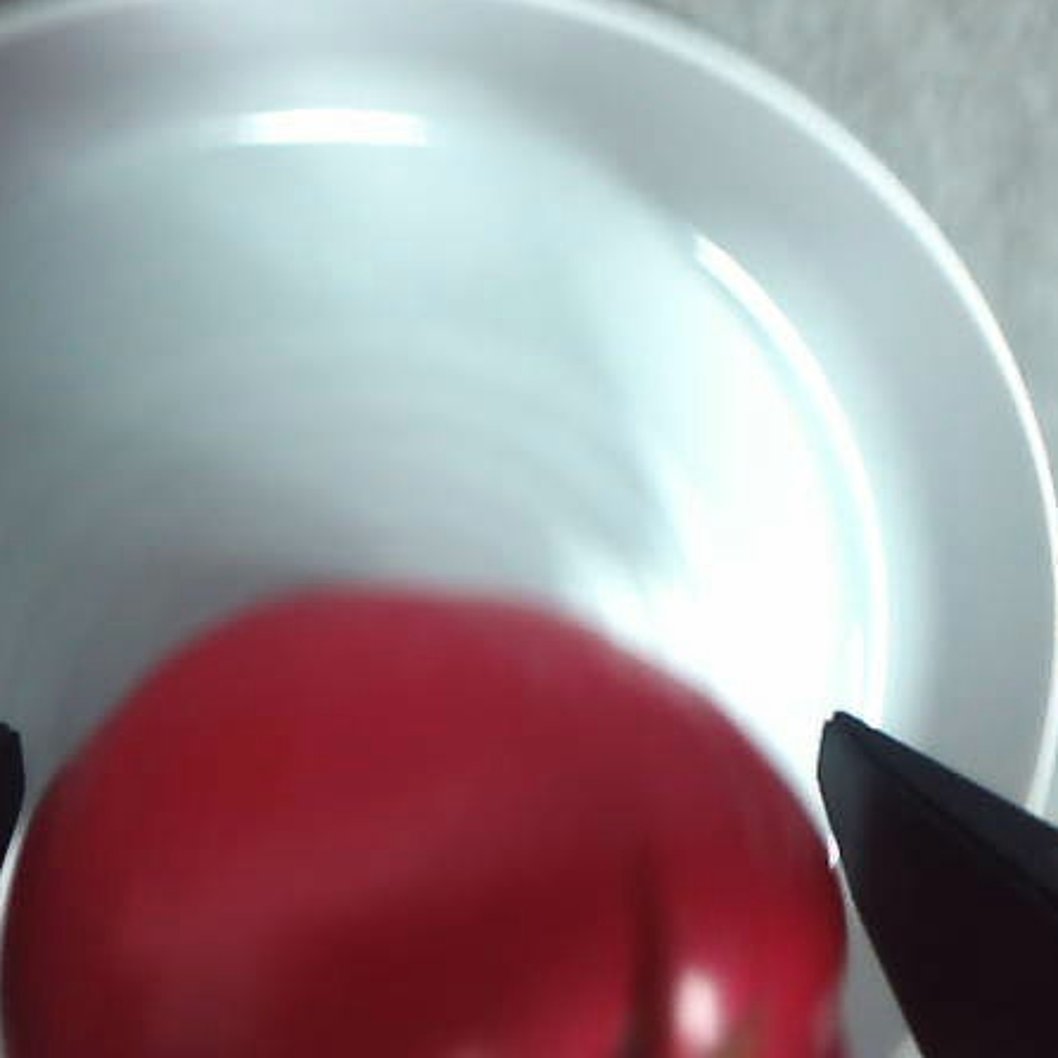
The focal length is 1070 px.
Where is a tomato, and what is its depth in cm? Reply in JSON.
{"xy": [390, 821], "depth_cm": 10.7}
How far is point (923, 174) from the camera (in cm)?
14.3
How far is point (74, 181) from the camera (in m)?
0.113
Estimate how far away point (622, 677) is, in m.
0.126
